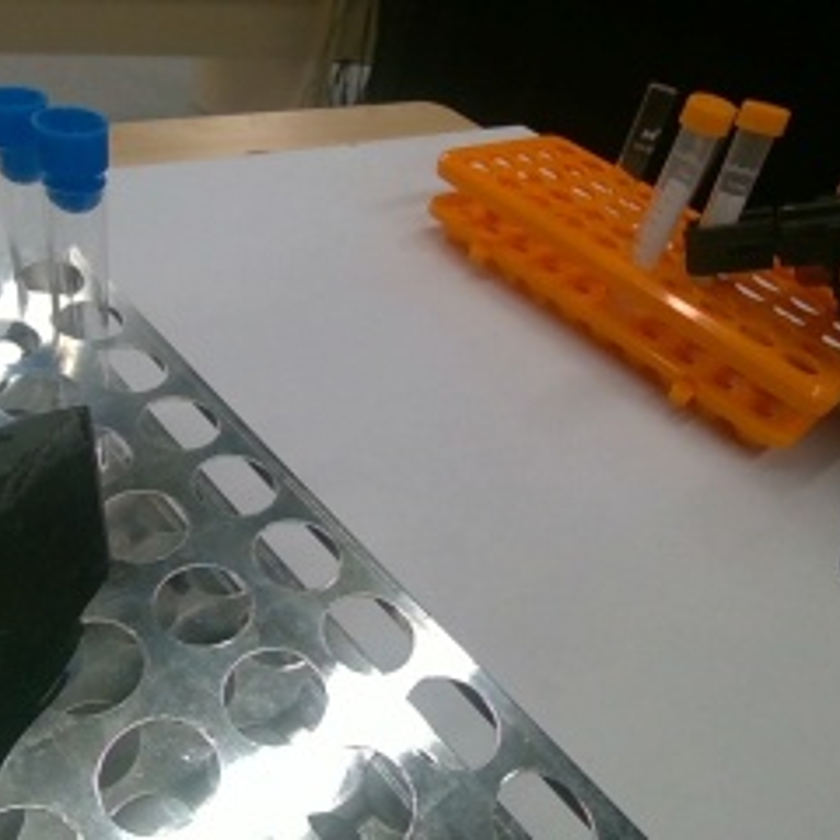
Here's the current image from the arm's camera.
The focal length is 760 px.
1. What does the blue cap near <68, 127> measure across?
0.5in
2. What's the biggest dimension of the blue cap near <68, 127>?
0.9in
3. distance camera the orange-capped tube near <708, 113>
12.7in
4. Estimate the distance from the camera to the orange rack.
13.4in
